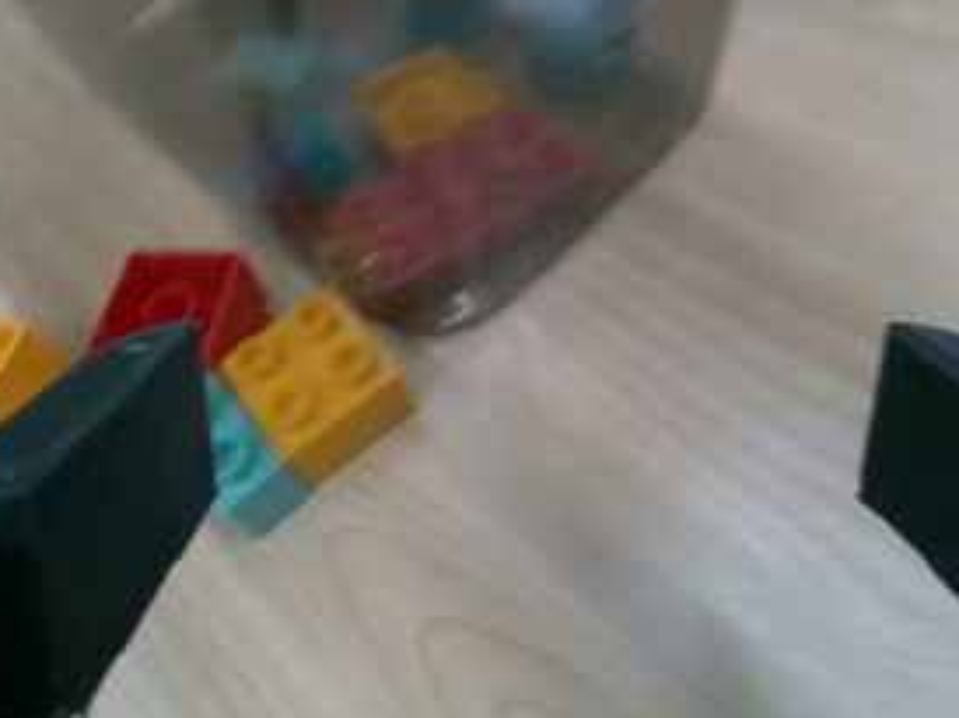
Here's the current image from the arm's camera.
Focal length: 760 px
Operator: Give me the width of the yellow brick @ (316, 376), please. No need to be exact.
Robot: ~3 cm
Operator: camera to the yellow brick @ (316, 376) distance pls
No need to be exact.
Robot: ~17 cm
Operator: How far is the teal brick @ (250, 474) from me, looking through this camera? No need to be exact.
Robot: ~16 cm
